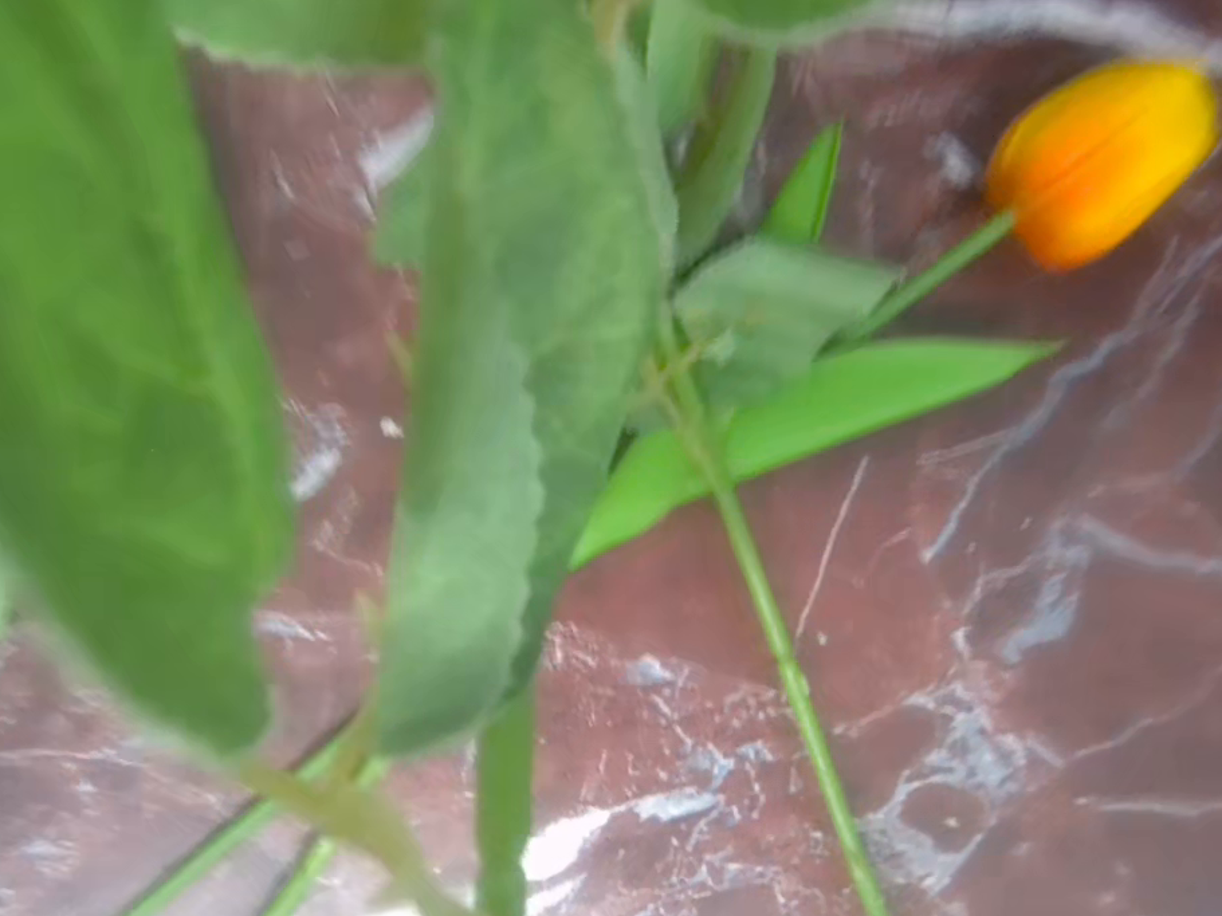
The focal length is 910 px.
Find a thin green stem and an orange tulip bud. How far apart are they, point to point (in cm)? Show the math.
Thin green stem: pixel (700, 440), depth ≈ 21.5 cm
Orange tulip bud: pixel (1112, 144), depth ≈ 20.0 cm
Offset across the image ≈ 10.6 cm
Depth offset = 21.5 - 20.0 = 1.5 cm
Total distance = √(offset across the image² + depth offset²) = √(10.6² + 1.5²) = 10.7 cm
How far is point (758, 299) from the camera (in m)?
0.20
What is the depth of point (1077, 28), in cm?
22.7
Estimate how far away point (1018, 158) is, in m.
0.21
